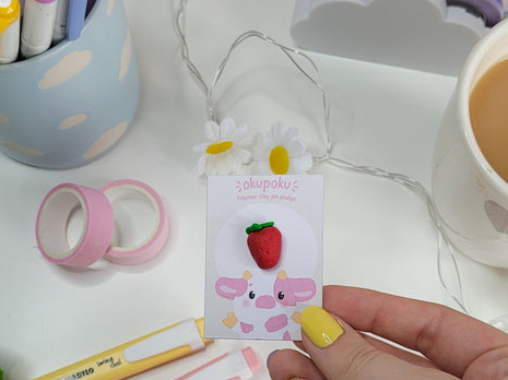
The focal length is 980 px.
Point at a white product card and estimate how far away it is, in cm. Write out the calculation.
Location: (263, 256)
Edge pixels: (250, 339), (274, 175)
Apparent span = √((274 − 250)² + (339 − 175)²) = 166 px
Real span ≈ 7.3 cm
Distance from the camera = focal length × real span ÷ apparent span = 980 × 7.3 ÷ 166 = 43.1 cm
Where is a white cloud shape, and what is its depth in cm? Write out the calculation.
Location: (385, 24)
Edge pixels: (295, 11), (479, 37)
Apparent span = √((479 − 295)² + (37 − 11)²) = 186 px
Real span ≈ 9.2 cm
Distance from the camera = focal length × real span ÷ apparent span = 980 × 9.2 ÷ 186 = 48.5 cm
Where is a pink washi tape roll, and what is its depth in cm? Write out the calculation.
Location: (155, 232)
Edge pixels: (138, 181), (141, 262)
Apparent span = √((141 − 138)² + (262 − 181)²) = 81 px
Real span ≈ 3.9 cm
Distance from the camera = focal length × real span ÷ apparent span = 980 × 3.9 ÷ 81 = 47.2 cm
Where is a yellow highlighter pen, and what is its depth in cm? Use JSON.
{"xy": [102, 370], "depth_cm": 46.7}
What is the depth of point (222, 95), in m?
0.51
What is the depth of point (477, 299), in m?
0.48
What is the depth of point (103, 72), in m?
0.44
